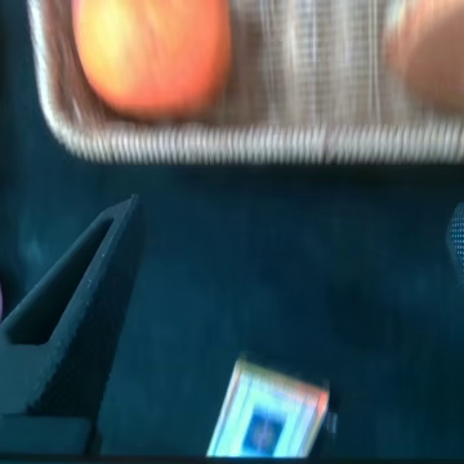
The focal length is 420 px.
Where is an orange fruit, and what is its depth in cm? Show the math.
Location: (152, 43)
Edge pixels: (80, 59), (230, 59)
Size in the image = 230 − 80 = 150 px
Actual size ≈ 6.9 cm
Depth = focal length × actual size / size in the image = 420 × 6.9 / 150 = 19.3 cm
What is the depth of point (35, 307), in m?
0.087
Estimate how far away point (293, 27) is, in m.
0.234
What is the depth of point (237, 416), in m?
0.273
